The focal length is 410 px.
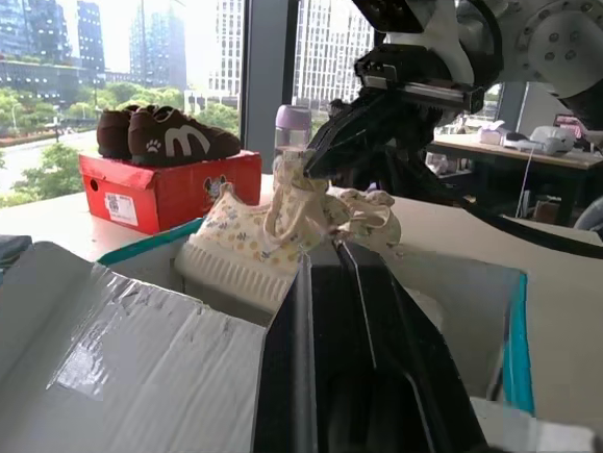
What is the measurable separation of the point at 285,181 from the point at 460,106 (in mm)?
102

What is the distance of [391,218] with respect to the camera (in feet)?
0.937

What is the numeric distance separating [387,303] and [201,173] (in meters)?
0.505

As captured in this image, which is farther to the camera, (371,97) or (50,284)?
(371,97)

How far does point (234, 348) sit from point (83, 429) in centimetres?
5.8

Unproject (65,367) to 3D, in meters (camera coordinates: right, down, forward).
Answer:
(-0.086, 0.051, 0.146)

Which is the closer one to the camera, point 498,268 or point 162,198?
point 498,268

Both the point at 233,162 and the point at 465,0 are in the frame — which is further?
the point at 233,162

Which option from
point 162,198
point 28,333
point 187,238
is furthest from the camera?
point 162,198

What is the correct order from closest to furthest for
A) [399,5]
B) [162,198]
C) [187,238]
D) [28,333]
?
[28,333] → [399,5] → [187,238] → [162,198]

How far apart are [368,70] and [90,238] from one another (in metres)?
0.415

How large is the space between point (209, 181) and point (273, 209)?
1.069ft

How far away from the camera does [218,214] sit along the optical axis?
288mm

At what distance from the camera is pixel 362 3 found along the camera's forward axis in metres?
0.217

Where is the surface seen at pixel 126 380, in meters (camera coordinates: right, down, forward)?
(-0.057, 0.050, 0.132)

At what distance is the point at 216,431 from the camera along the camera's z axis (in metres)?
0.115

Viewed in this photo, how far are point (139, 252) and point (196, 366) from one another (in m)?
0.172

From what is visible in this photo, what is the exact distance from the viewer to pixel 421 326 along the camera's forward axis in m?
0.067

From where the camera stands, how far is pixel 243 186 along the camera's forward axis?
62.4 cm

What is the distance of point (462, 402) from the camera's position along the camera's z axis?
0.062m

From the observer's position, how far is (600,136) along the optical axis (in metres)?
0.290

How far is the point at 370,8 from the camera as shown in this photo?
218 millimetres

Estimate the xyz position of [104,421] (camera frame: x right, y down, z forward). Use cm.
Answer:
(-6.2, 6.2, 12.8)
